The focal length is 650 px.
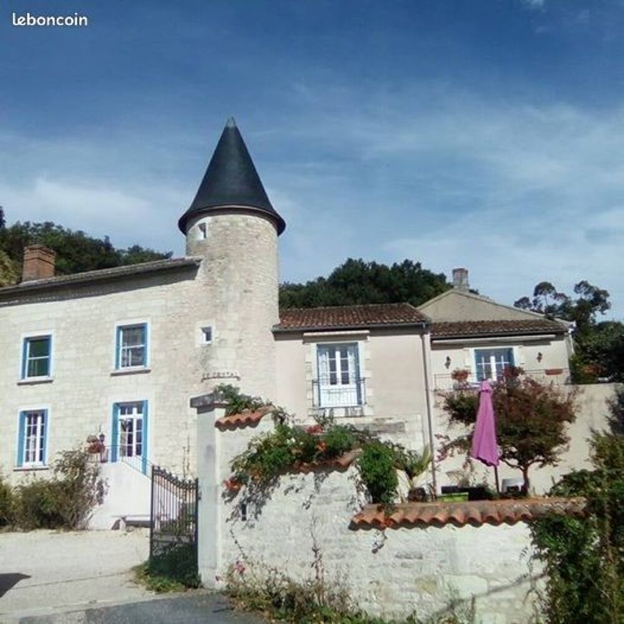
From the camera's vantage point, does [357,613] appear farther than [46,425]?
No

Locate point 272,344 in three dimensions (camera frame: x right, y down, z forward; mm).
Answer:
(-1182, 977, 19266)

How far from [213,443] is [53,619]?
273 cm

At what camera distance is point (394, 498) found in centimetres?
785

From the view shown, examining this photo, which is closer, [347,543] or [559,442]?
[347,543]

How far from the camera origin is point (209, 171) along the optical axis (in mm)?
20609

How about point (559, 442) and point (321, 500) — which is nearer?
point (321, 500)

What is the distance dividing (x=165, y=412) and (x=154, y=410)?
1.25ft

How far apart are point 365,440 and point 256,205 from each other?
12470mm

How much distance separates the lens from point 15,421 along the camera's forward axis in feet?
64.7

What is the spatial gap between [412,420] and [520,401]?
3.17 m

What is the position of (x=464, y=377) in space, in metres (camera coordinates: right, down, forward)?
(4.54, 1.94, 19.22)

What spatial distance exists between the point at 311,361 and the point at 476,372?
5081 millimetres

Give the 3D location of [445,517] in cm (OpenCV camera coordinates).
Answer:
(149, 230, 724)

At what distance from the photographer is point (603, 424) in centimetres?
1750

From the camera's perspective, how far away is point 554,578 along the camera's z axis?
22.3ft

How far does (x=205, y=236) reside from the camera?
1941cm

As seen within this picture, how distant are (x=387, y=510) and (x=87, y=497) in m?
11.6

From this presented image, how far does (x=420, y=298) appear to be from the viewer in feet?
134

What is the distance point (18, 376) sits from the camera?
793 inches

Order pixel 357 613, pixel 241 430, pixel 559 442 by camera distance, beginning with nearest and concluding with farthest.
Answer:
pixel 357 613 < pixel 241 430 < pixel 559 442

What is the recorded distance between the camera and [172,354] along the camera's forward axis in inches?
737

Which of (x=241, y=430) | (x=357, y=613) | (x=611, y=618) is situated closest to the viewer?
(x=611, y=618)
